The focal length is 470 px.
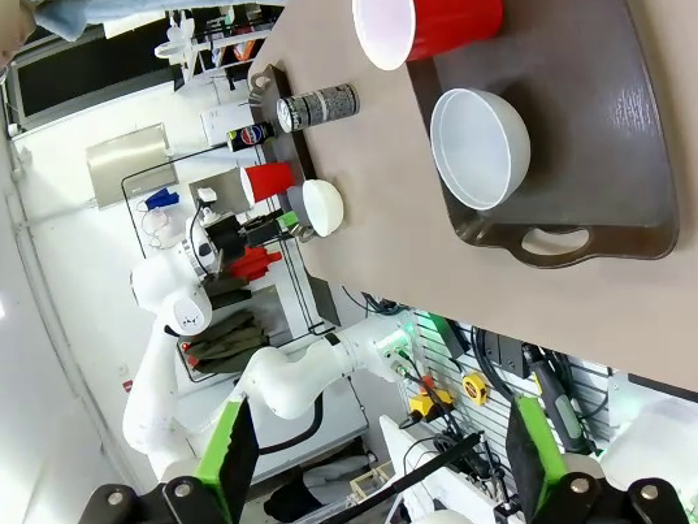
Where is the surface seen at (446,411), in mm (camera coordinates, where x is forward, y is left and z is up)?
(1068, -232, -357)

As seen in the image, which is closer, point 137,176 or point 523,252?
point 523,252

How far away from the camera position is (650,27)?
252mm

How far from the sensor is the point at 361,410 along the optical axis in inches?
177.21

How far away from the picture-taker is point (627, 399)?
21.97 inches

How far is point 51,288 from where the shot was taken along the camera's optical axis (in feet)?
12.108

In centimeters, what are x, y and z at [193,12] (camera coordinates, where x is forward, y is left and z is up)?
(262.6, 101.5, 161.0)

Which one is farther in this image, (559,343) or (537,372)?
(537,372)

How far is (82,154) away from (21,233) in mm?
895

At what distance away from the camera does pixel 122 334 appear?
12.859 feet

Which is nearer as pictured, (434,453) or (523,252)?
(523,252)

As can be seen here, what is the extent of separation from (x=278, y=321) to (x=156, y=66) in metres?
2.650

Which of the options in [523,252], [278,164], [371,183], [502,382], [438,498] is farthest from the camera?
[438,498]

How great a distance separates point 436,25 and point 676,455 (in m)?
0.521

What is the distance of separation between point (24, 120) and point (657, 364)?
4.770m

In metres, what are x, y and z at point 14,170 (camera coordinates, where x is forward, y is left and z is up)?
(3.494, 3.068, 0.857)

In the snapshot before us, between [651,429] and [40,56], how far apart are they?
16.229ft

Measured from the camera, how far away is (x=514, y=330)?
0.530m

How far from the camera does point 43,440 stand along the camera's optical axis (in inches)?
111.24

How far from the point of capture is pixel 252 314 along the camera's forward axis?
411.4 cm

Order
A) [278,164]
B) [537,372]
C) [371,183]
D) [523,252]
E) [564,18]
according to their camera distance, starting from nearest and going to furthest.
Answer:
[564,18], [523,252], [537,372], [371,183], [278,164]

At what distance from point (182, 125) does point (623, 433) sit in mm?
4130

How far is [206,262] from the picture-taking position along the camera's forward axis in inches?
33.22
